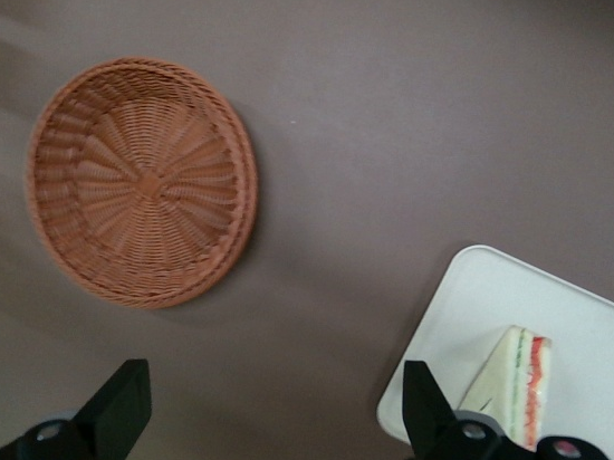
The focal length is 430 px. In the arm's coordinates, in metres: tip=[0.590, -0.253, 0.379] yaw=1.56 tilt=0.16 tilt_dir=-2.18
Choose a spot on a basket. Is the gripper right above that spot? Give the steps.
Basket: at (142, 172)
Going straight down, the gripper lands at: (342, 247)
Offset right in the image: about -0.250 m
Offset up in the image: about 0.096 m
Image right, in the arm's axes = (cos(yaw), sin(yaw)) = (cos(1.56), sin(1.56)) = (0.011, 1.000)
Image up, in the arm's axes = (-sin(yaw), cos(yaw)) = (-1.000, 0.011)
Move = offset right * image right + offset up * image up = -0.250 * (0.011, 1.000) + 0.096 * (-1.000, 0.011) = (-0.099, -0.249) m
Target = tip + move = (0.590, -0.253) + (-0.099, -0.249) = (0.491, -0.502) m
Length of the move = sqrt((-0.099)^2 + (-0.249)^2) = 0.268 m
Lined up (within 0.02 m)? 0.268 >= 0.02, so no
